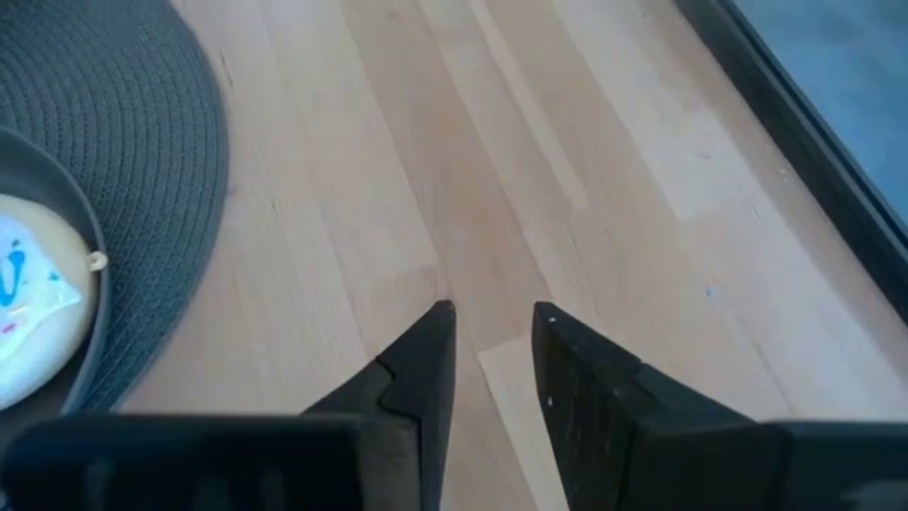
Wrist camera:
Vertical TCP aim correction toward the grey plate located at (36,179) (wrist cam): Up
side offset from the jaws to the grey plate located at (36,179): 0.19 m left
jaw tips to the grey plate located at (36,179) forward along the gripper's axis: 0.10 m
